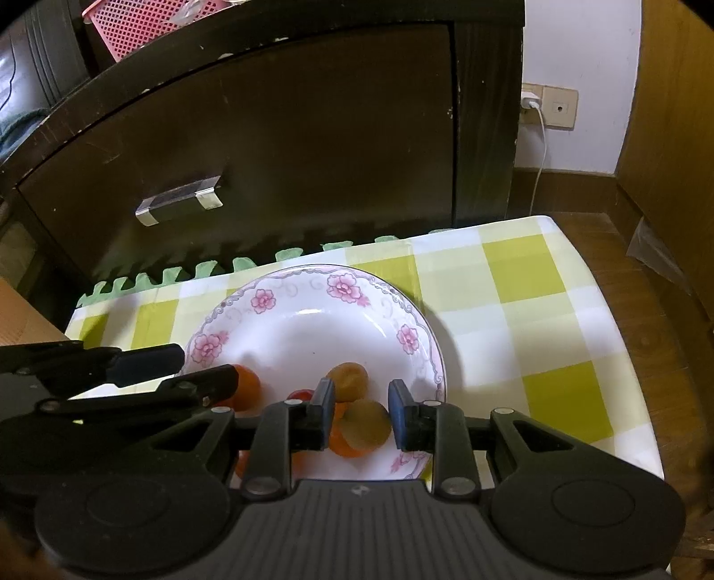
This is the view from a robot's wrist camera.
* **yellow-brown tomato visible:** yes
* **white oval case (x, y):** can't see any white oval case
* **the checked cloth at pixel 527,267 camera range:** 9 inches
